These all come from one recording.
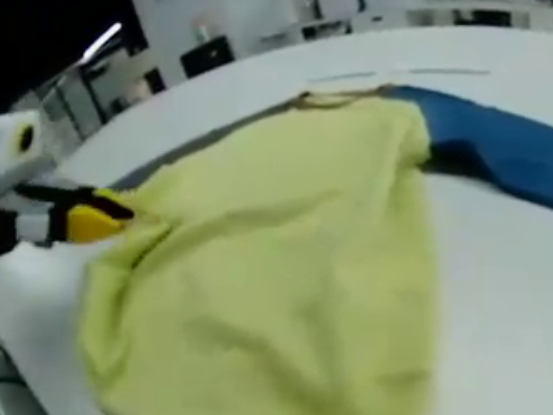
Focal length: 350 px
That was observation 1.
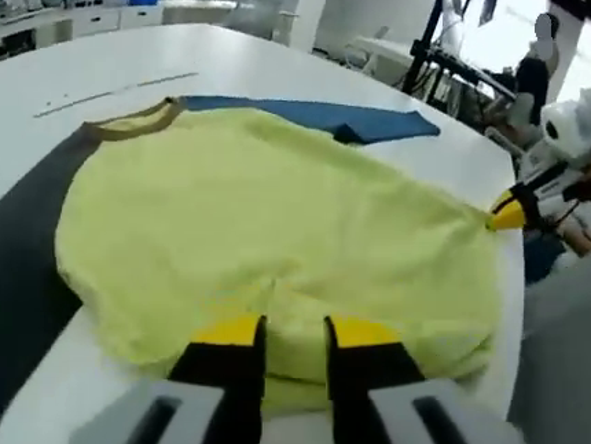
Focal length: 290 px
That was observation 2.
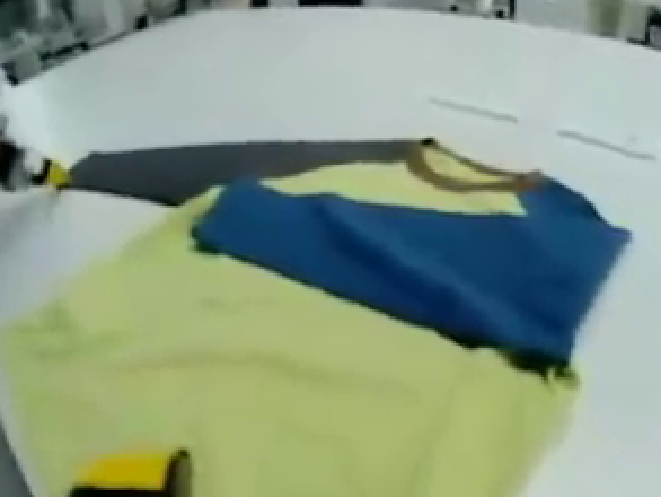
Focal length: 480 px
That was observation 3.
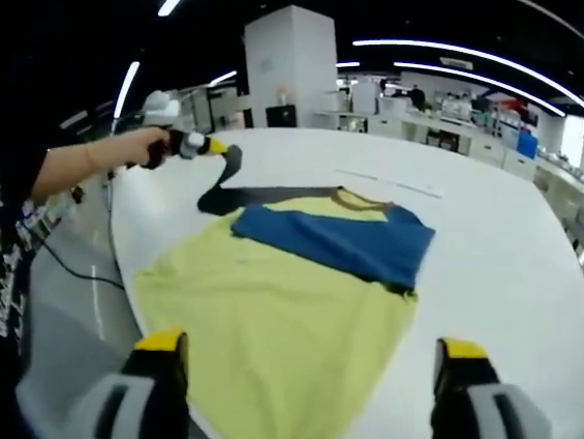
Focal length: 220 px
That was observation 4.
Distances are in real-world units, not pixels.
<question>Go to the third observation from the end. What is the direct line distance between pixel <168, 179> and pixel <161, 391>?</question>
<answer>~19.7cm</answer>
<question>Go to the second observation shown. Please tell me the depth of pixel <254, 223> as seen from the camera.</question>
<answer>~21.9cm</answer>
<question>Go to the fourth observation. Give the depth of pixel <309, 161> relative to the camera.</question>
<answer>~65.8cm</answer>
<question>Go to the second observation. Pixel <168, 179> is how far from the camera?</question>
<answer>~22.9cm</answer>
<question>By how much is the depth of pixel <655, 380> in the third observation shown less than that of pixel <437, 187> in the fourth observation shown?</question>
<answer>23.5cm</answer>
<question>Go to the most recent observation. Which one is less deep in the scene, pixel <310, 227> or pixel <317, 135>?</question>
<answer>pixel <310, 227></answer>
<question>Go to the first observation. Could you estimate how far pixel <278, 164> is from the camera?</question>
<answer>~31.6cm</answer>
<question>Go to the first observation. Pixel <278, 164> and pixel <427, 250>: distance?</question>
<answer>~17.5cm</answer>
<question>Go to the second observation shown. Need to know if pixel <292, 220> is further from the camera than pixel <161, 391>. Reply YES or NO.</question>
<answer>YES</answer>
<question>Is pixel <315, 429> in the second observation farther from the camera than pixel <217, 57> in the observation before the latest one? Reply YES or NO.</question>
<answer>NO</answer>
